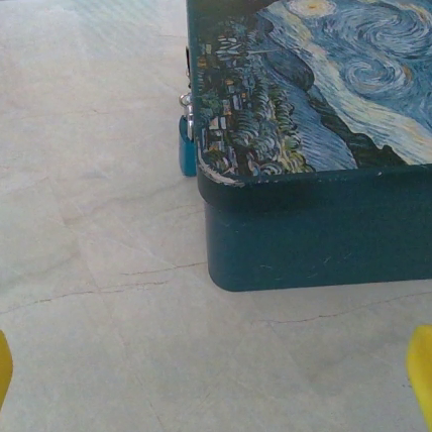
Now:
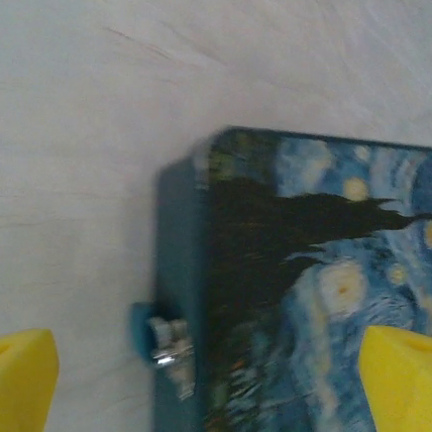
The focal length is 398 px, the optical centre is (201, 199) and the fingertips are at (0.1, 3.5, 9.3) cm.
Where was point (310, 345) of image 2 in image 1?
[288, 28]
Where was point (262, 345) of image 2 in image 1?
[242, 29]
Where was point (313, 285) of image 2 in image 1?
[283, 6]
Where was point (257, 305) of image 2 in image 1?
[234, 15]
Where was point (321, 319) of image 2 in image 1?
[295, 18]
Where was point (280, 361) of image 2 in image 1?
[260, 34]
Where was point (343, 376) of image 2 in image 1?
[329, 40]
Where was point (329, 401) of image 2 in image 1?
[317, 51]
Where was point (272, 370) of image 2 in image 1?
[254, 38]
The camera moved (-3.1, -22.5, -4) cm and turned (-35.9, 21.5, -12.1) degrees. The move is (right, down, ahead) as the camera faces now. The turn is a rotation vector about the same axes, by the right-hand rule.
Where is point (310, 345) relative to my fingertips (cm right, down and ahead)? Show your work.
Match in image 1: (288, 28)
Lens distortion: small
With the camera's turn undone = (288, 28) rotated by (35.9, -21.5, 12.1) degrees = (236, -411)
Shift in y = -411 − 345 = -756 px
Pixels from centre = -411 − 199 = -610 px
Depth = (focal length × move down − pixels from centre × move ahead) ÷ shift = (398 × (-22.5) − (-610) × (-4)) ÷ (-756) = (-8955 − 2440) ÷ (-756) = -11395 ÷ (-756) = 15.1 cm
Right of the camera = (x − centre x) × depth ÷ focal length = (310 − 201) × 15.1 ÷ 398 = 4.1 cm
Down from the camera = (y − centre y) × depth ÷ focal length = (345 − 199) × 15.1 ÷ 398 = 5.5 cm
From the fingertips = (right, down, depth) − fingertips = (4.1, 5.5, 15.1) − (0.1, 3.5, 9.3) = (4.0, 2.0, 5.8) cm
Is that point where the fingertips would close? no
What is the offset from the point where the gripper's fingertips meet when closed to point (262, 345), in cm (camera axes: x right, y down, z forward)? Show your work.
Match in image 1: (242, 29)
Lens distortion: small
With the camera's turn undone = (242, 29) rotated by (35.9, -21.5, 12.1) degrees = (163, -465)
Shift in y = -465 − 345 = -810 px
Pixels from centre = -465 − 199 = -664 px
Depth = (focal length × move down − pixels from centre × move ahead) ÷ shift = (398 × (-22.5) − (-664) × (-4)) ÷ (-810) = (-8955 − 2656) ÷ (-810) = -11611 ÷ (-810) = 14.3 cm
Right of the camera = (x − centre x) × depth ÷ focal length = (262 − 201) × 14.3 ÷ 398 = 2.2 cm
Down from the camera = (y − centre y) × depth ÷ focal length = (345 − 199) × 14.3 ÷ 398 = 5.2 cm
From the fingertips = (right, down, depth) − fingertips = (2.2, 5.2, 14.3) − (0.1, 3.5, 9.3) = (2.1, 1.7, 5.0) cm
Is that point where the fingertips would close? no
